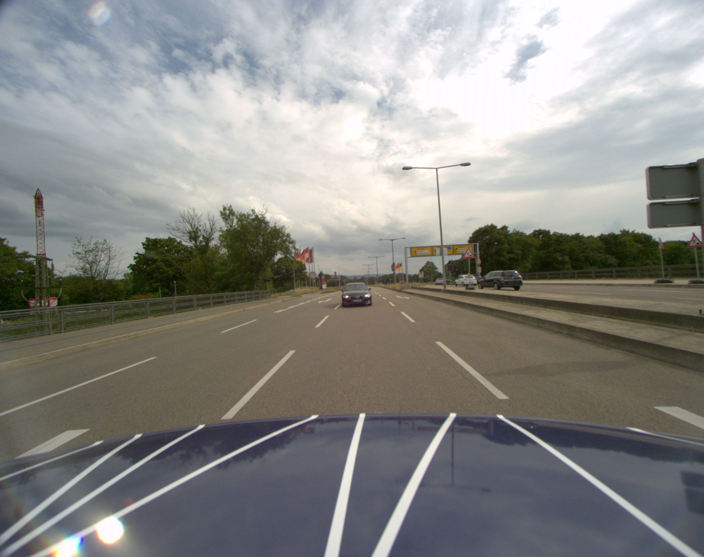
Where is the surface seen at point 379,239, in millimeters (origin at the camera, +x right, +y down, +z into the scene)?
(5981, -8255, 56365)

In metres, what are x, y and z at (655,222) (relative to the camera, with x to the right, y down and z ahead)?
(5.92, -1.09, 4.97)

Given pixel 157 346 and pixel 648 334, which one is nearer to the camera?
pixel 648 334

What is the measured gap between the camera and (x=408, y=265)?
4551 centimetres

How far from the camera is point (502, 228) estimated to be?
5516cm

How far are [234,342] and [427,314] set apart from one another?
25.7 ft

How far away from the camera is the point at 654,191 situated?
16.2 ft

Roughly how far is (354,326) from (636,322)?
7.50m

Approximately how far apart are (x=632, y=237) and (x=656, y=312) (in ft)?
333

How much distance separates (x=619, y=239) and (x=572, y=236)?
13226 mm

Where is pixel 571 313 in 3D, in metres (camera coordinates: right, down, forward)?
(6.71, 1.08, 7.89)

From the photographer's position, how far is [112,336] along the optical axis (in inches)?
397

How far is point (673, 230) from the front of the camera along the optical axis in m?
4.96

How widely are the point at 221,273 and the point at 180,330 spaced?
1677cm

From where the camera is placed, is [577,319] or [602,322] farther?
[577,319]

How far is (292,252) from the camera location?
108ft

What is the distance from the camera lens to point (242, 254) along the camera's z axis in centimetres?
3150

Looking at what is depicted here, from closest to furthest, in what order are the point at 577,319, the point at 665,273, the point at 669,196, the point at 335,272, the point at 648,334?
the point at 669,196 → the point at 648,334 → the point at 577,319 → the point at 665,273 → the point at 335,272

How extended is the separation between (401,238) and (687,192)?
51.8 m

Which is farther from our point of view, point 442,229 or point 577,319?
point 442,229

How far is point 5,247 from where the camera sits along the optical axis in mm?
43588

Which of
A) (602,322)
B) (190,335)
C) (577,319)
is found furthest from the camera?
(190,335)

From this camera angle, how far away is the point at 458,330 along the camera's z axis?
26.4 feet
